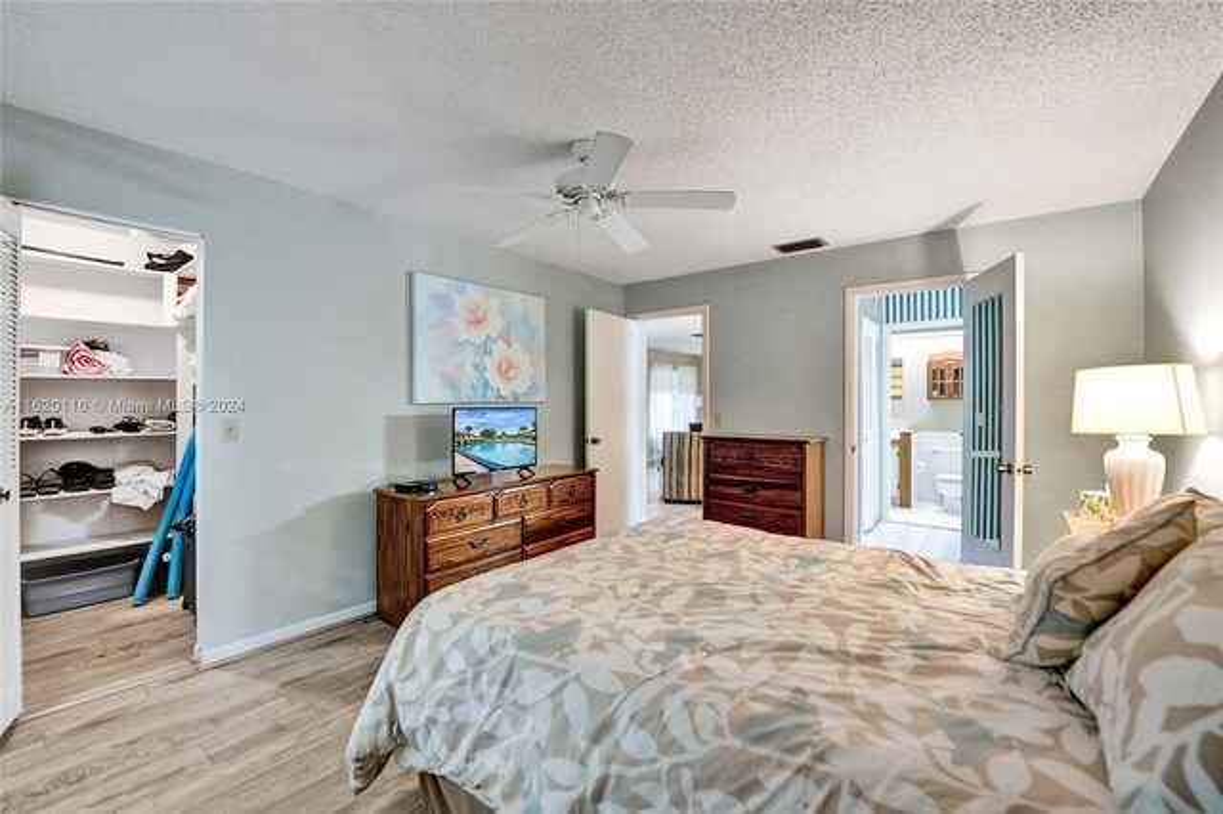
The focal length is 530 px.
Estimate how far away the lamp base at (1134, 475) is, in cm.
218.2
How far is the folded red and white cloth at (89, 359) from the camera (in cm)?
346.0
